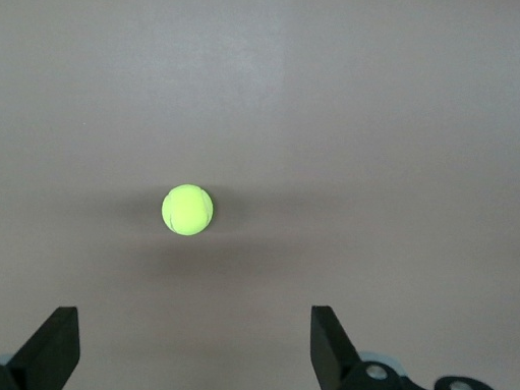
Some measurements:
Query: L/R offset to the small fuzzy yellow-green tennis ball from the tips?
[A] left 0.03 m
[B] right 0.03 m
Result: A
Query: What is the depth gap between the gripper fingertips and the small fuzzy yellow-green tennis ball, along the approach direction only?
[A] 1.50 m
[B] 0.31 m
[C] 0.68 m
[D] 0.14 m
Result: B
